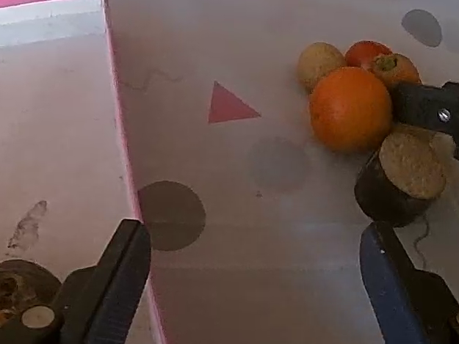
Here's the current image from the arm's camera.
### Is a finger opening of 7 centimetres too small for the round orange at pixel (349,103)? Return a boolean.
False

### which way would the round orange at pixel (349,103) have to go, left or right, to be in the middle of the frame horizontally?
Left

